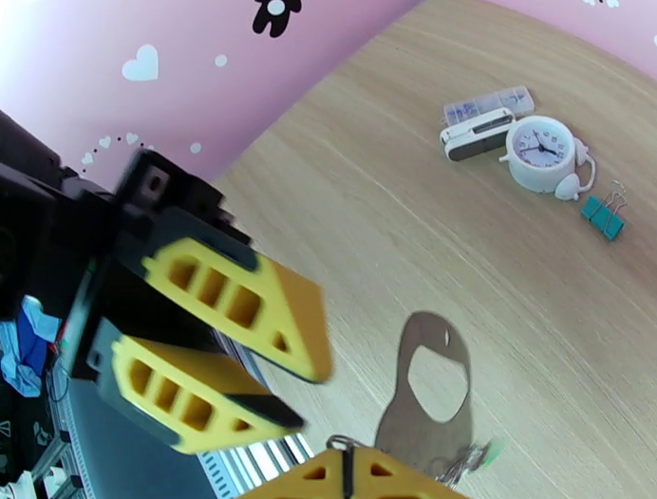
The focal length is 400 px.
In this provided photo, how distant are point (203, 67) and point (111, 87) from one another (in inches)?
6.65

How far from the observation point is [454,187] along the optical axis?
0.472 m

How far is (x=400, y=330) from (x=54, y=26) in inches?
26.86

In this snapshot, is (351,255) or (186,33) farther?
(186,33)

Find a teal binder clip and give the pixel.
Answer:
(602,216)

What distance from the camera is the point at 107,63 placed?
0.521 m

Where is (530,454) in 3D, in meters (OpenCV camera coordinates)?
(0.194, 0.197, 0.308)

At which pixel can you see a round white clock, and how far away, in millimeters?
[541,155], 402 millimeters

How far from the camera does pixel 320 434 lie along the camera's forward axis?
1.374ft

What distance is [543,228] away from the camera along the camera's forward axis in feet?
1.303

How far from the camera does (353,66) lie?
664 millimetres

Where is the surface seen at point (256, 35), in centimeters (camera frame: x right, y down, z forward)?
(-13.2, -38.7, 63.3)

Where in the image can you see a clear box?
(487, 104)

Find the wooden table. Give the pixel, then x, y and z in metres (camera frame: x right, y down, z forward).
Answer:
(539, 349), at (0.211, 0.098, 0.349)

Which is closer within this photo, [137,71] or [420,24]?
[137,71]

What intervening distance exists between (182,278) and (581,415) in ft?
1.220

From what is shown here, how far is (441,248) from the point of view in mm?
447

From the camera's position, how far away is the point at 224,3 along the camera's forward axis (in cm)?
56.3

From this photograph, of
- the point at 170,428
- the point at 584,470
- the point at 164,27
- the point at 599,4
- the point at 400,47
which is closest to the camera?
the point at 170,428

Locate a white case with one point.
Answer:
[473, 131]

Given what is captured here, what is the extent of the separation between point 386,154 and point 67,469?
87.7 cm

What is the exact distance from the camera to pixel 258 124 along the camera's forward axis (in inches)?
29.68
